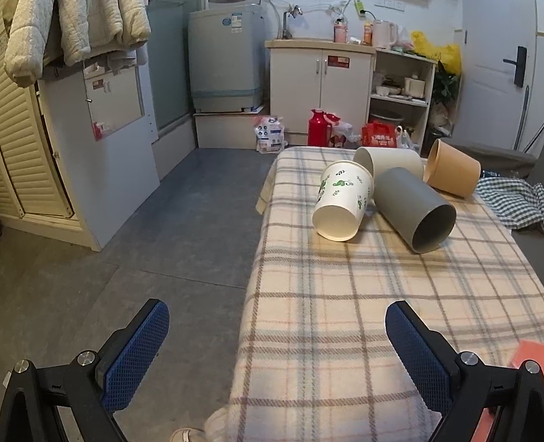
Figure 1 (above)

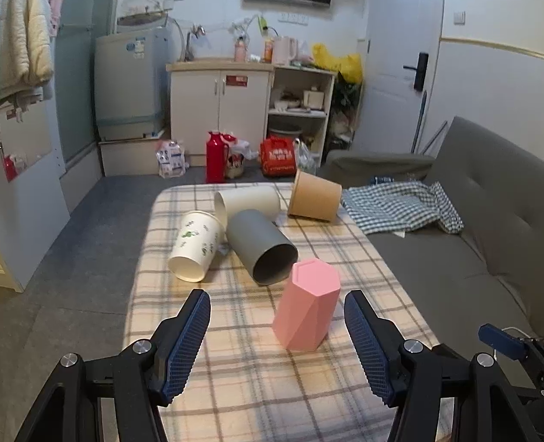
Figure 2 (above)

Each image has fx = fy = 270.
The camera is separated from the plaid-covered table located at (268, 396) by 22.7 cm.
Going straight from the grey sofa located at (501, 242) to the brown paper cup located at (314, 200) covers 78.9 cm.
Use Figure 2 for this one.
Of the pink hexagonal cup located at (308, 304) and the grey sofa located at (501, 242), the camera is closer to the pink hexagonal cup.
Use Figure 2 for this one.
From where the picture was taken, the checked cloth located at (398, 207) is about 94.1 cm away.
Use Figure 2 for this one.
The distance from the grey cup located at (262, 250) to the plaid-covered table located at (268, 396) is 17.3 cm.
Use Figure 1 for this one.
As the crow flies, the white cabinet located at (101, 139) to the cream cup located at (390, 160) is 112.7 cm.
